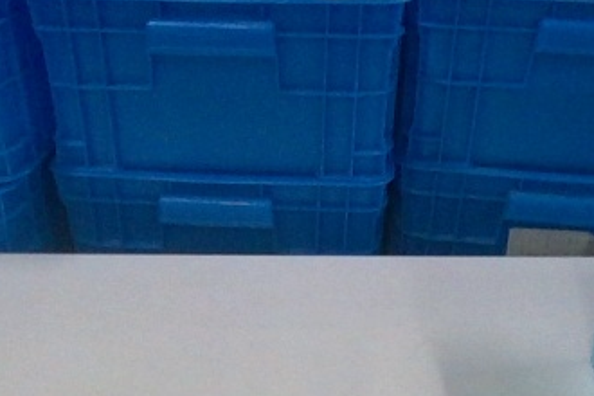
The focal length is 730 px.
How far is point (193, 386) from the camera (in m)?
0.49
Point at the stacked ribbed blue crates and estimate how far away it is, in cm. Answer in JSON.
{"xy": [216, 80], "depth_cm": 60.8}
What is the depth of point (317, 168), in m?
0.65
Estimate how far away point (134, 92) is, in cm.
61.9
